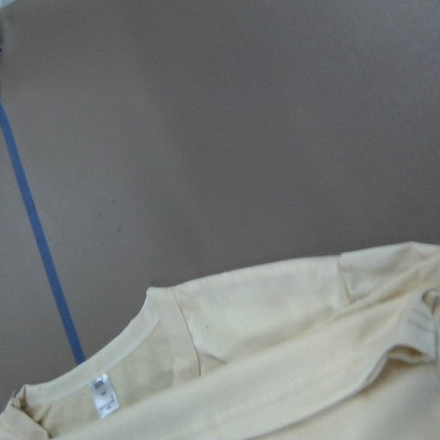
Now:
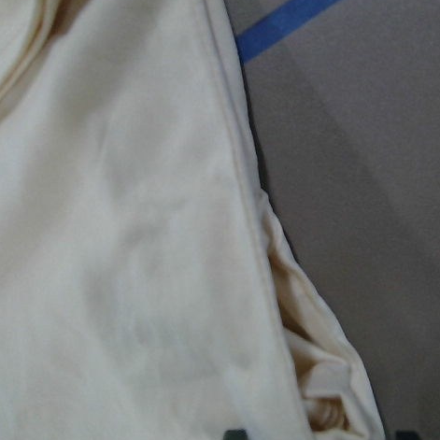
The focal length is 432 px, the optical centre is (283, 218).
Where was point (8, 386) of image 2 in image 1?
out of view
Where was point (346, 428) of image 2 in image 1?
out of view
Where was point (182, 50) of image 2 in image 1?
out of view
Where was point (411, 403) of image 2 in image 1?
out of view
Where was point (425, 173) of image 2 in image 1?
out of view
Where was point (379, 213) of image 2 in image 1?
out of view
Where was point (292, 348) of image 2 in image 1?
out of view
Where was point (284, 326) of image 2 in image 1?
out of view
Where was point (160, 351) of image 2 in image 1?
out of view
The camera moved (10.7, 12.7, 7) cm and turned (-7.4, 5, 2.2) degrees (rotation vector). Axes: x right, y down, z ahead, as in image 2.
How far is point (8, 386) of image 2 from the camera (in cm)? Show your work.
In image 1: out of view, so can't triangulate
Estimated depth ~ 20.9 cm
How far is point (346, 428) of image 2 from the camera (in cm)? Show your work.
In image 1: out of view, so can't triangulate
Estimated depth ~ 15.2 cm
